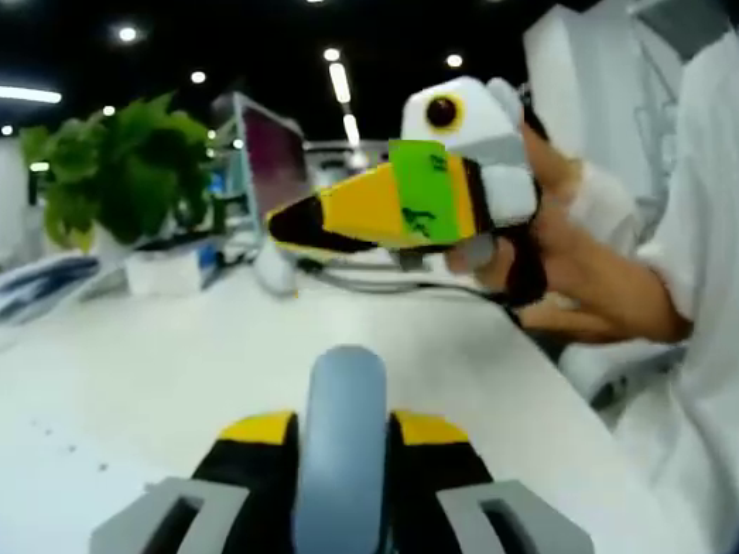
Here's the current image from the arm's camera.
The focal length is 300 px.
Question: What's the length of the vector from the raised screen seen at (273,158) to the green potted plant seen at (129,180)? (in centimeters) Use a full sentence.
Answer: The estimated distance from the green potted plant seen at (129,180) to the raised screen seen at (273,158) is 27.8 centimeters.

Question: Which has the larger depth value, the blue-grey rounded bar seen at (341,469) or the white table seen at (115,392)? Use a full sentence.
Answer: As for the blue-grey rounded bar seen at (341,469) and the white table seen at (115,392), the farther away is the white table.

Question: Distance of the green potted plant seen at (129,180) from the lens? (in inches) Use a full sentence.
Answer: Measured from the camera, the green potted plant seen at (129,180) is 9.5 inches away.

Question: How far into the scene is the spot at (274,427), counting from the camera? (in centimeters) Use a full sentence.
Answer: From where the picture was taken, the spot at (274,427) is about 8.9 centimeters away.

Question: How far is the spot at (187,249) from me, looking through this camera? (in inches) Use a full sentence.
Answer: Relative to the camera, the spot at (187,249) sits at a depth of 11.4 inches.

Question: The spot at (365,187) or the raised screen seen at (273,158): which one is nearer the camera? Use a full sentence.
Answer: Of the two, the spot at (365,187) and the raised screen seen at (273,158), the one nearest the camera is the spot at (365,187).

